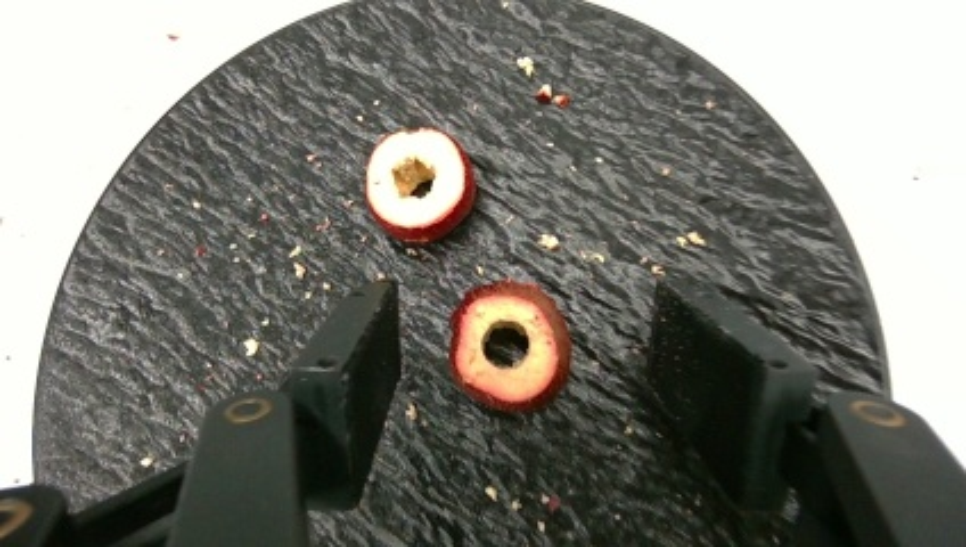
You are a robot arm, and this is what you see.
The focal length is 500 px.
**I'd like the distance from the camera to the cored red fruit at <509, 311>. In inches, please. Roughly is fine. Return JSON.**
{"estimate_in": 4}

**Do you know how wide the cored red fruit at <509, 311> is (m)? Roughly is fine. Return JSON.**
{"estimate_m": 0.03}

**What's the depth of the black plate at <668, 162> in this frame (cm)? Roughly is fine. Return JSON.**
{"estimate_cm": 13}

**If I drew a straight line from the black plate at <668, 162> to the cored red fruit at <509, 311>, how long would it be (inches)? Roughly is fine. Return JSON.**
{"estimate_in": 2}

